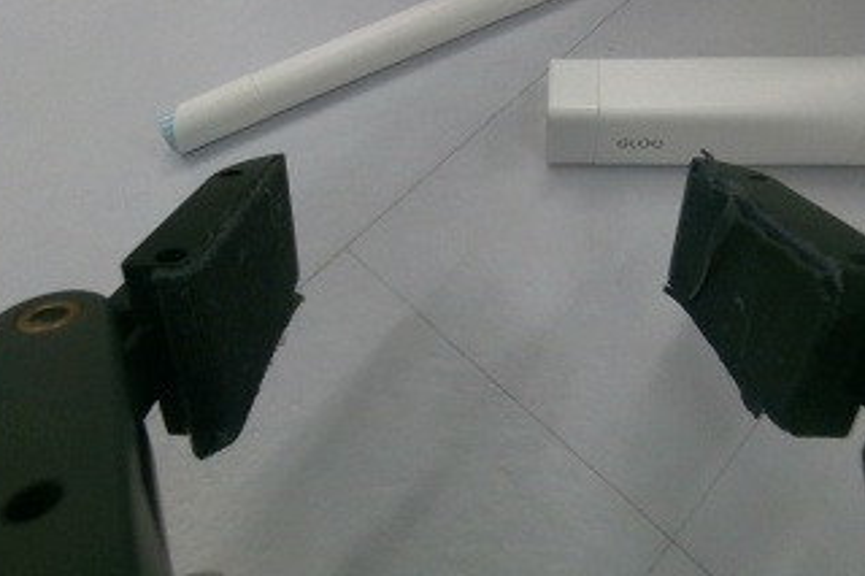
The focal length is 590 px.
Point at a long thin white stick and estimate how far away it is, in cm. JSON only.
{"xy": [396, 41], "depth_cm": 16.7}
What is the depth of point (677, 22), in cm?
16.8
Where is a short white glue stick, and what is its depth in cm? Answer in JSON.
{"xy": [766, 112], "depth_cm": 12.7}
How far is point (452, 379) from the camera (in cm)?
12.5
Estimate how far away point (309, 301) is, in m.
0.138
